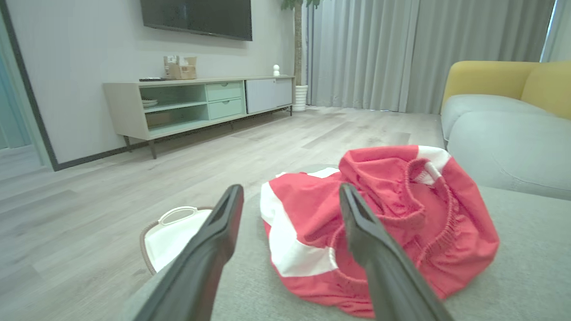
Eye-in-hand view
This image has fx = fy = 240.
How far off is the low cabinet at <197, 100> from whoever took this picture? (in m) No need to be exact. 2.0 m
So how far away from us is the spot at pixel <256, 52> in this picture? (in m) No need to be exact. 2.9 m
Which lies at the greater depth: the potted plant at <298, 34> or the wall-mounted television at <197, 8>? The potted plant
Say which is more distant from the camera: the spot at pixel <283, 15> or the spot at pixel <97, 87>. The spot at pixel <283, 15>
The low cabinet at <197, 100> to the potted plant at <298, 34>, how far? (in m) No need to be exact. 1.9 m
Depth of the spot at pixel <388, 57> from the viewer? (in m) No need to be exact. 3.3 m
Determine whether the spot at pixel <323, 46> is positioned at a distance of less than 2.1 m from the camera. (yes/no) No
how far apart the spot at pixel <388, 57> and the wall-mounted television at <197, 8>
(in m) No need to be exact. 2.5 m
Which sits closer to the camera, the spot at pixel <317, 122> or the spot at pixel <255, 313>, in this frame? The spot at pixel <255, 313>
